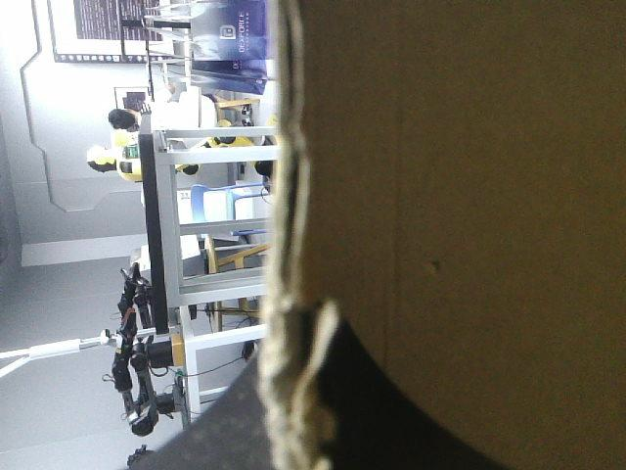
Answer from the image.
[request] Could you estimate how far pixel 184,122 is from the camera?
(A) 2.90 m
(B) 6.32 m
(C) 13.78 m
(D) 1.33 m
[reply] A
[request] Compared with pixel 53,175, is pixel 61,363 farther from the camera?
(A) Yes
(B) No
[reply] B
[request] Can you tell me which is farther away, pixel 207,67 or pixel 174,164?
(A) pixel 207,67
(B) pixel 174,164
[reply] A
[request] From this vantage point, how far off is pixel 216,363?
(A) 2.00 m
(B) 1.26 m
[reply] A
[request] Tell me if pixel 102,238 is beyond 8.5 m from the camera.
(A) No
(B) Yes
[reply] A
